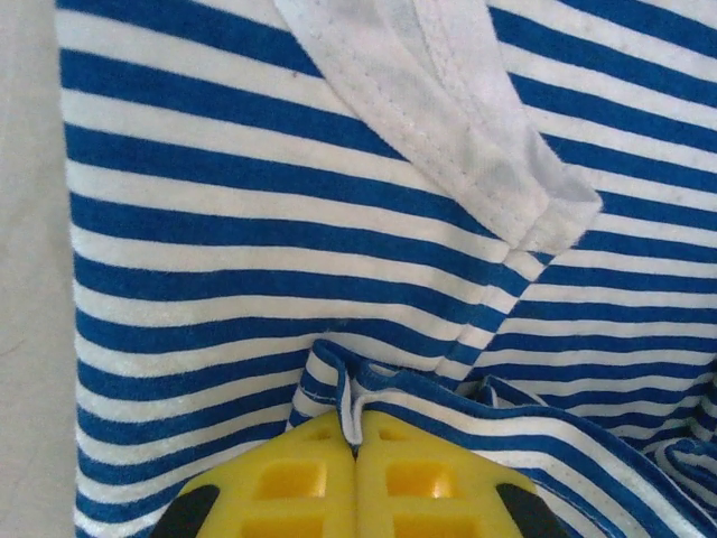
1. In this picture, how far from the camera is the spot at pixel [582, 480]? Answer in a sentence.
It's roughly 10.2 cm from the lens.
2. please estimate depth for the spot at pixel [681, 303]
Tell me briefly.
About 12.7 cm from the camera.
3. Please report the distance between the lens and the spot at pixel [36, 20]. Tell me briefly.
Approximately 6.2 cm.
